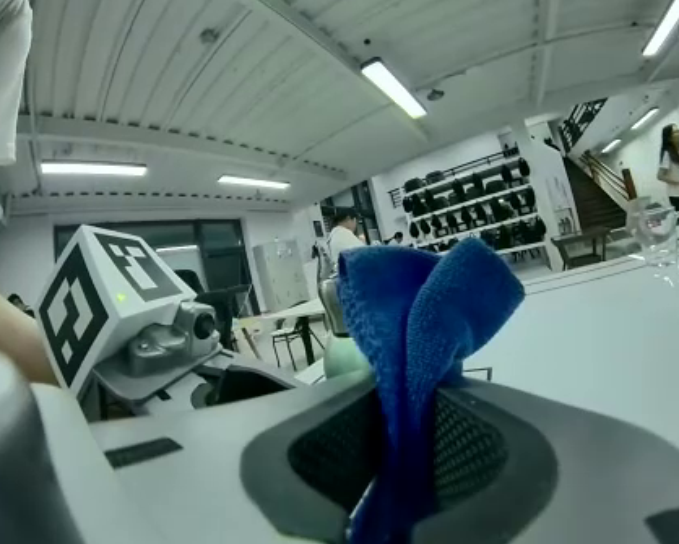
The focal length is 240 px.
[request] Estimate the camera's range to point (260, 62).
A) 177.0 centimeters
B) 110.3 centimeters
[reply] A)
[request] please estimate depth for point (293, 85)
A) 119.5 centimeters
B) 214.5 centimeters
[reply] B)
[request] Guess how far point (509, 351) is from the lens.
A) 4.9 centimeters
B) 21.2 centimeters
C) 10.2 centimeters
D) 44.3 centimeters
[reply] B)
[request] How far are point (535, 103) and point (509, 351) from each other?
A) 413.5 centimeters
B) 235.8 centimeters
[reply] A)
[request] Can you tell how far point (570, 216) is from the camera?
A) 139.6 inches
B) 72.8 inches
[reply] A)
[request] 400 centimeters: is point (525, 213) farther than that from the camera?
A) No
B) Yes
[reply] A)
